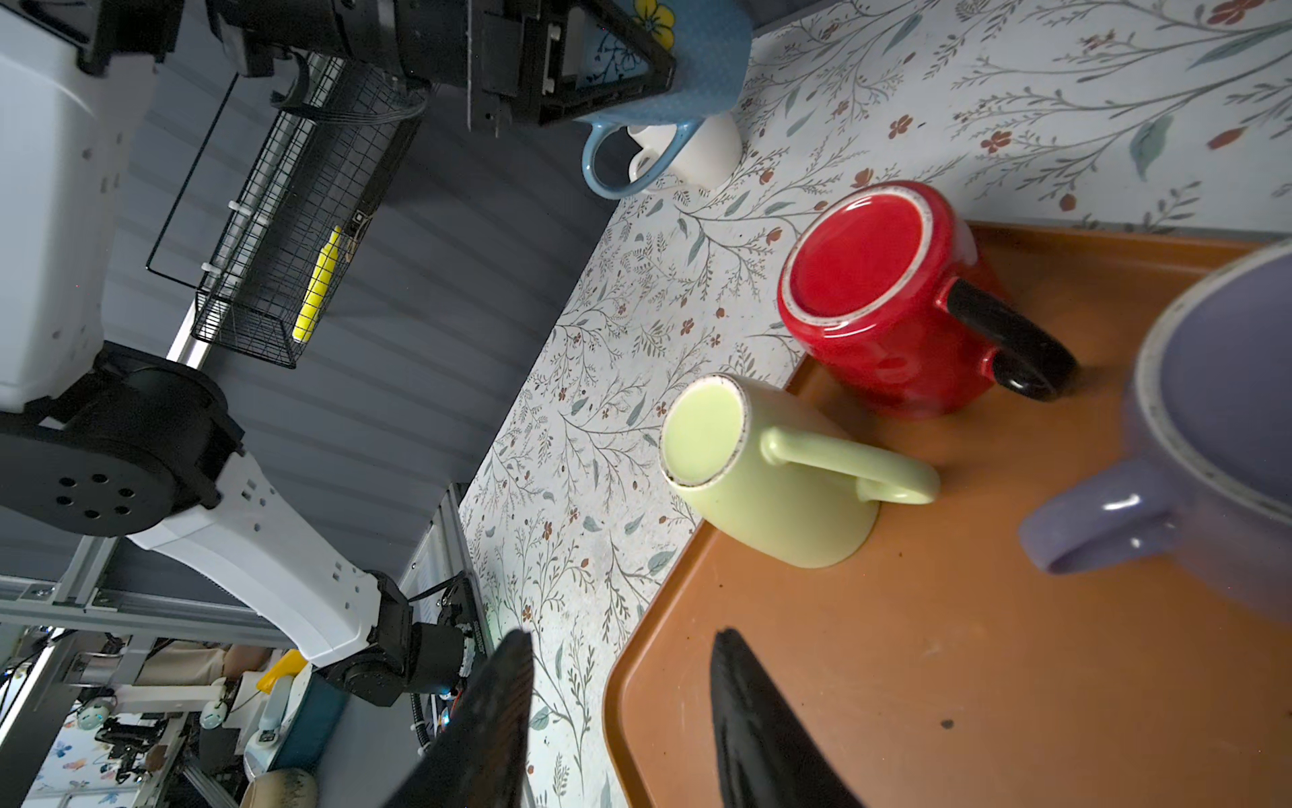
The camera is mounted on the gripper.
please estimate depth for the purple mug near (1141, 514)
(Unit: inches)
5.0 inches.
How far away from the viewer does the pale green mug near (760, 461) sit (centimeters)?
19.8 centimeters.
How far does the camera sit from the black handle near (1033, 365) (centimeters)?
17.9 centimeters.
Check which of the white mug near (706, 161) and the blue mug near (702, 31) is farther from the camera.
The white mug.
